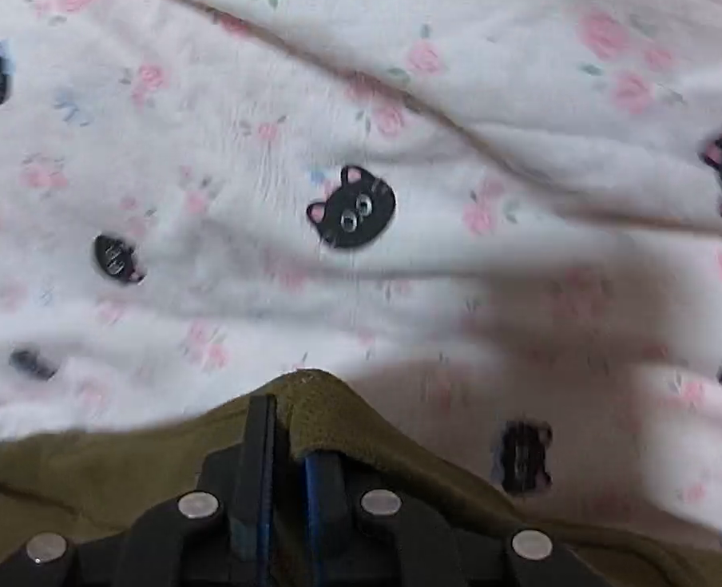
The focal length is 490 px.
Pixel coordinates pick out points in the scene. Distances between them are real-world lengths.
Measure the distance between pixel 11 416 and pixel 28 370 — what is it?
66 millimetres

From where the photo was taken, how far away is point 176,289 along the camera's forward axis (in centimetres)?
20.4

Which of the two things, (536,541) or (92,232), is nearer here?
(536,541)

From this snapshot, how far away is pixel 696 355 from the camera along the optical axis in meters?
0.137

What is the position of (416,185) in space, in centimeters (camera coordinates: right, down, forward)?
(1.7, -3.1, 14.1)

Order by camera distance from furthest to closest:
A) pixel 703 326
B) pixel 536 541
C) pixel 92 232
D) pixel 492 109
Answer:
pixel 92 232, pixel 703 326, pixel 492 109, pixel 536 541

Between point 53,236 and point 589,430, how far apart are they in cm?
24.6

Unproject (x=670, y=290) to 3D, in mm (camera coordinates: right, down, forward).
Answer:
(98, 0, 132)

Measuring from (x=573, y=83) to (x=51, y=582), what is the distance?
5.33 inches

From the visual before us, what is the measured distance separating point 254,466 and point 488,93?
0.095 metres

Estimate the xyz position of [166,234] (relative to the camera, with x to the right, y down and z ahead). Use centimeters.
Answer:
(-7.5, -2.3, 17.8)

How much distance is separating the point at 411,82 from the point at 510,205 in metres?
0.047

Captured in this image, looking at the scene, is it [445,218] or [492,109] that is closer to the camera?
[492,109]

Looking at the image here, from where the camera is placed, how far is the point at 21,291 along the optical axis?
0.732 ft

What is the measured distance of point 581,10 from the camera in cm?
8.4

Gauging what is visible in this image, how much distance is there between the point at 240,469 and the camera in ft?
0.283

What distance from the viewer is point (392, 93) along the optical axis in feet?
0.403

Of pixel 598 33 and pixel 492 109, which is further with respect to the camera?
pixel 492 109

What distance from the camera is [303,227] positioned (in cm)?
16.2

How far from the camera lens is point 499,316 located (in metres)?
0.167

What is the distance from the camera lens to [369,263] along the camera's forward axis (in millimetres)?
165

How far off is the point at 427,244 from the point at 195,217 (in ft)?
0.272

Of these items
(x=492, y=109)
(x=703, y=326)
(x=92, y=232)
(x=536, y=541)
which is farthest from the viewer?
(x=92, y=232)
